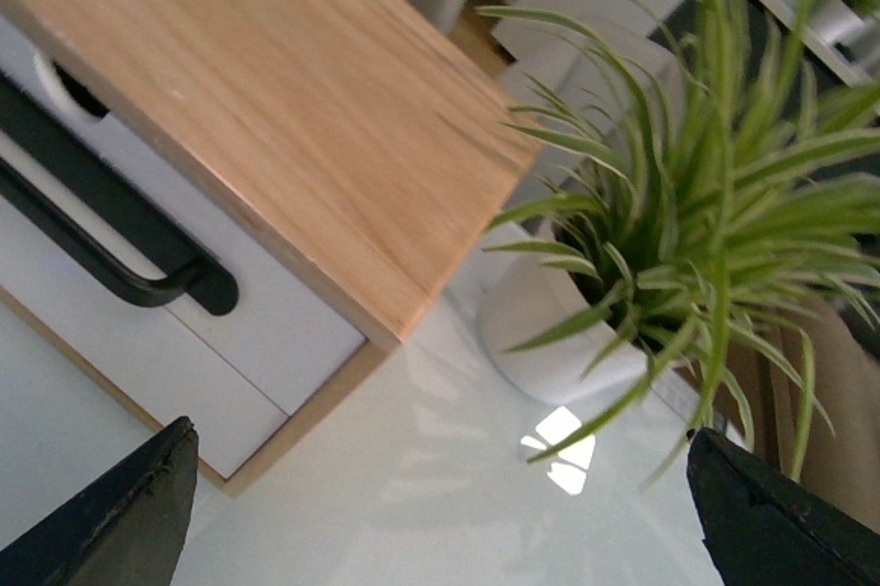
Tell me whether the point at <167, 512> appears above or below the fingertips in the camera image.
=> Below.
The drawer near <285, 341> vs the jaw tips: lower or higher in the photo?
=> Higher.
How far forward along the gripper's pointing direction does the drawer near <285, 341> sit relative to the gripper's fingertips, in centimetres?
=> About 15.0 cm.
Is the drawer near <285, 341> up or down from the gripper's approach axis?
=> Down.
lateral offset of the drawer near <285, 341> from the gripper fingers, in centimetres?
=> Left: 5.8 cm.
